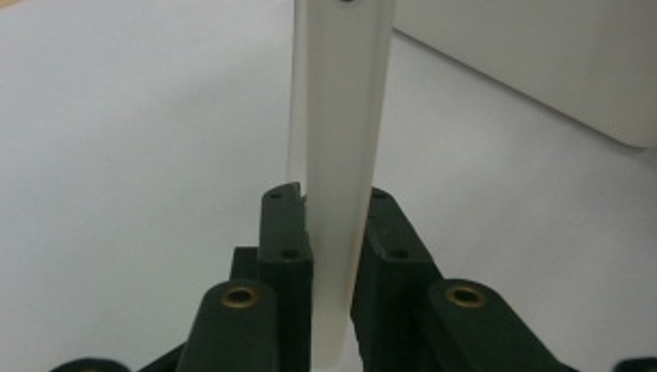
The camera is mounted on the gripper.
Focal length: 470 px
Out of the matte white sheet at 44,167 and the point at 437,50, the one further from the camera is the point at 437,50.
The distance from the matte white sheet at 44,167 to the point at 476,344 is 23.5 cm.
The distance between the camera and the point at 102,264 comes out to 19.8 cm.
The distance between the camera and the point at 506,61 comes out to 28.9 cm.
